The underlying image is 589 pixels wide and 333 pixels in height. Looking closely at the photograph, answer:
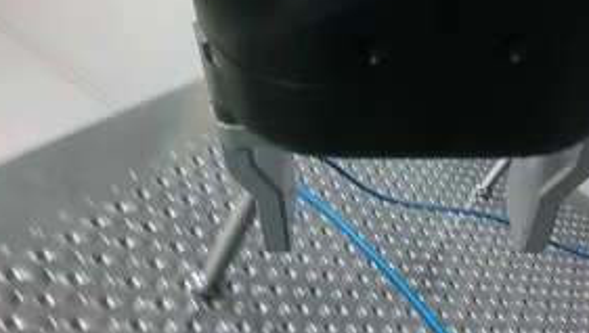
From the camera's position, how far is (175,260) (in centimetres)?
37.3

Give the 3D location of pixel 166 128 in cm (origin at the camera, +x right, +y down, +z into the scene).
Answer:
(-9.0, -2.6, 46.8)

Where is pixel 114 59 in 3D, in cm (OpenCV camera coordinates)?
(-41.5, -24.6, 155.0)

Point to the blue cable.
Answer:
[399, 283]

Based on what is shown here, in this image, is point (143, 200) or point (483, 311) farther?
point (483, 311)

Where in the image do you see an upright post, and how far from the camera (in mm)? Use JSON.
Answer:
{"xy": [223, 250], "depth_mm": 345}

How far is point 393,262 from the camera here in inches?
18.07

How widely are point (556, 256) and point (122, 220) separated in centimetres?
39.7

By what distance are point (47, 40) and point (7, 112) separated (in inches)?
9.84

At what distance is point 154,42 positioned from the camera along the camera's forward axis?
4.874 ft

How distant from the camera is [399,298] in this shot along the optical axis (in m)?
0.43

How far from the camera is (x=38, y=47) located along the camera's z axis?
5.369 feet

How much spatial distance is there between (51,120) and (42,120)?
1.7 centimetres

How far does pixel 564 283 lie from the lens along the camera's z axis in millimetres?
540

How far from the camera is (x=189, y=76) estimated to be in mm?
1478

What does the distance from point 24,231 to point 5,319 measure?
57 millimetres

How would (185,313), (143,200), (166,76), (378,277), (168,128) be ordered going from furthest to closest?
(166,76)
(168,128)
(378,277)
(143,200)
(185,313)

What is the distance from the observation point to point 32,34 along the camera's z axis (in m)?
1.63

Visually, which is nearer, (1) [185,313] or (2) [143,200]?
(1) [185,313]
